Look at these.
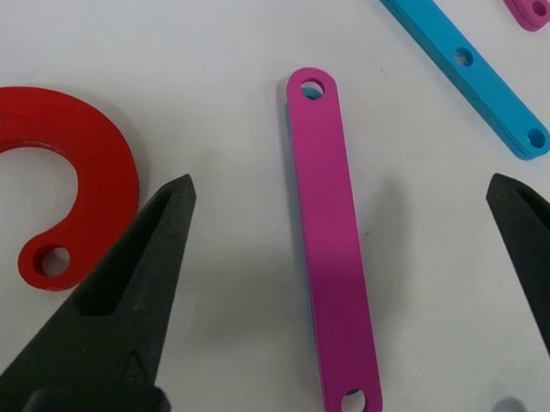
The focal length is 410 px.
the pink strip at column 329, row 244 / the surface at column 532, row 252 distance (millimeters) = 64
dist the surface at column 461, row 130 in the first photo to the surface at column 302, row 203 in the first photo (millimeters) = 88
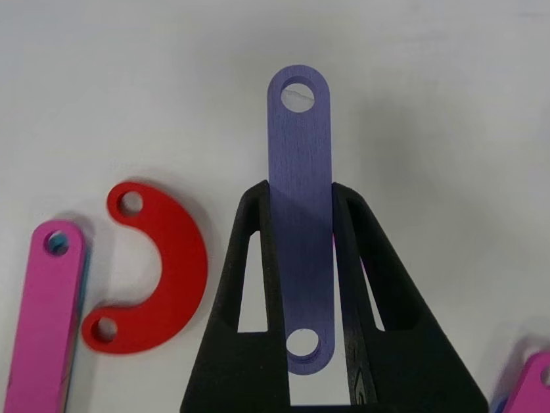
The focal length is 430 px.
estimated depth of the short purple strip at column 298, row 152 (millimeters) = 122
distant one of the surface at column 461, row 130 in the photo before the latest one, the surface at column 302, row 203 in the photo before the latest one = surface at column 461, row 130 in the photo before the latest one
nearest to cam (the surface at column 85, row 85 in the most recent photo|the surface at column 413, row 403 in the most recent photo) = surface at column 413, row 403 in the most recent photo
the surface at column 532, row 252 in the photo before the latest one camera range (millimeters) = 95
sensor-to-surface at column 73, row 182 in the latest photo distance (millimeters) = 171
